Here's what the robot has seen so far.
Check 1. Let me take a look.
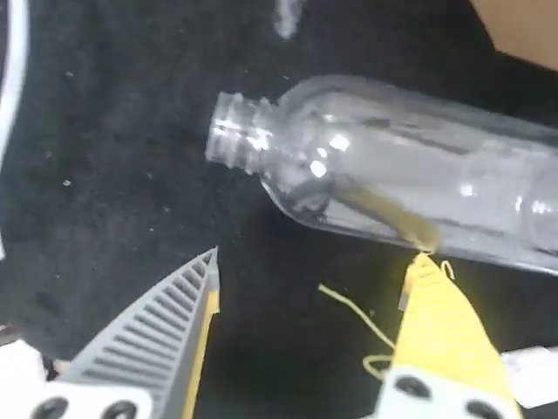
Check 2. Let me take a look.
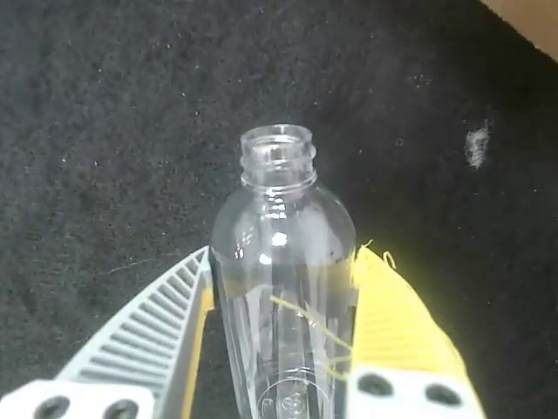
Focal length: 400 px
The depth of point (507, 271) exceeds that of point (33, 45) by 0.02 metres.
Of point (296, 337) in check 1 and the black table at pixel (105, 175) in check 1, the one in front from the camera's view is the black table at pixel (105, 175) in check 1.
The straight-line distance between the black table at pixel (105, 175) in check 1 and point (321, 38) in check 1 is 0.09 metres.
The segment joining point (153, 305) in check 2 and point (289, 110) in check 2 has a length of 0.08 metres.
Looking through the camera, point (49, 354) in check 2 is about 0.17 metres away.
